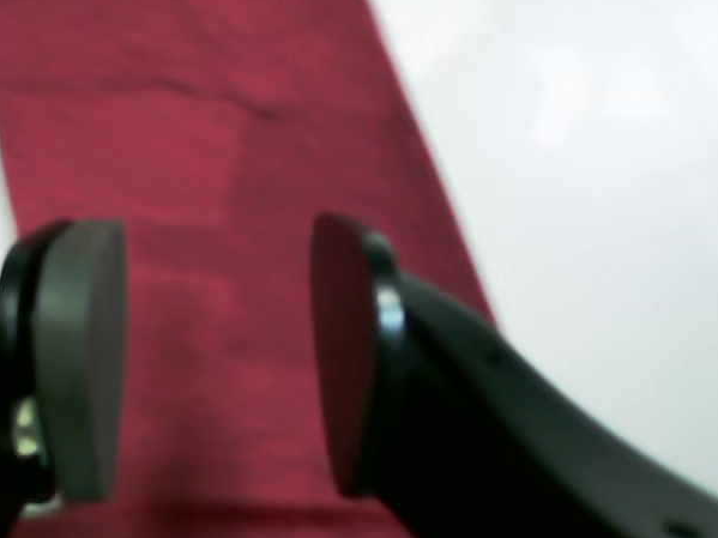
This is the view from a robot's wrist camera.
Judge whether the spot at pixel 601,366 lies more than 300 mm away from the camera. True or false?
False
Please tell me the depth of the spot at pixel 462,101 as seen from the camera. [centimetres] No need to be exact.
Approximately 18 cm.
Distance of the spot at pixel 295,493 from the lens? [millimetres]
I'd say 185 mm.
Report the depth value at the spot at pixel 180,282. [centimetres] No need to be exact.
Its depth is about 18 cm.
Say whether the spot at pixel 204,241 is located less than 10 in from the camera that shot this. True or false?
True
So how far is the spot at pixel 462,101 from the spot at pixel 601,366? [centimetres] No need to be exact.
Just about 8 cm.
